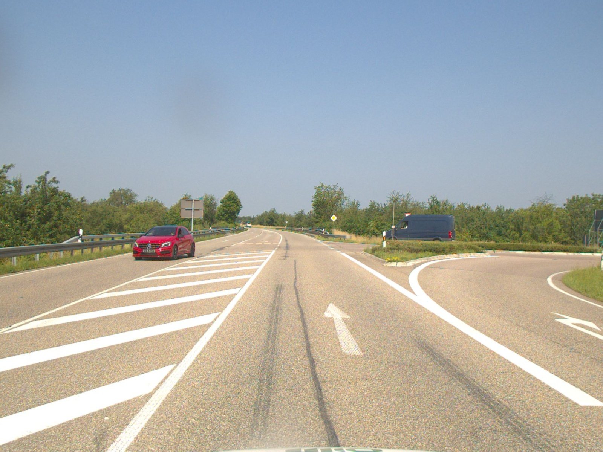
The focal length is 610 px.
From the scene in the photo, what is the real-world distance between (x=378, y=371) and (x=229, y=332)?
298 centimetres

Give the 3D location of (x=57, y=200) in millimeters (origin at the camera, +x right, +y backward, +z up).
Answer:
(-13998, -34886, 1413)

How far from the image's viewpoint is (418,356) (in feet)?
24.5

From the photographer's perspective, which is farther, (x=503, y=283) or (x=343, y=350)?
(x=503, y=283)

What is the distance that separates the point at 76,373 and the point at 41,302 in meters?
6.46

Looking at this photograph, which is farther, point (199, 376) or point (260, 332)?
point (260, 332)

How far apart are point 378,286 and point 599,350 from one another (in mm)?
8131

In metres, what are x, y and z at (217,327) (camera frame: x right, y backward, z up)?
(-1.28, -9.30, -1.48)

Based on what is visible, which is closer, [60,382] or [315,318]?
[60,382]

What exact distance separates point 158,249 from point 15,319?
16355mm

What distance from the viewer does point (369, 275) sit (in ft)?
63.9

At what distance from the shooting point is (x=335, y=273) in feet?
66.5

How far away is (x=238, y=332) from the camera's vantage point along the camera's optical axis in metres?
9.03

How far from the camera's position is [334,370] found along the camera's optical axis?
21.8ft

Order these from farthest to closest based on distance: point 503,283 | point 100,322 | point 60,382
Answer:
point 503,283
point 100,322
point 60,382

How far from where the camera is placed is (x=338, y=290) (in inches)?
588

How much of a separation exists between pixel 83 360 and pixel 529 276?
62.8 ft

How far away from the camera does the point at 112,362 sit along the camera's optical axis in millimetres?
6846

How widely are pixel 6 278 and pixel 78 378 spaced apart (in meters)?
13.4

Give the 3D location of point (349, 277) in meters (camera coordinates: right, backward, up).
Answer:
(1.49, -18.75, -1.51)

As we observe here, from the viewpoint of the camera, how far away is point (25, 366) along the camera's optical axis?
21.8 feet

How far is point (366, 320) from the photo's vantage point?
10.3 metres

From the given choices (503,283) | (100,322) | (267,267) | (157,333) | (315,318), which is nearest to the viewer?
(157,333)
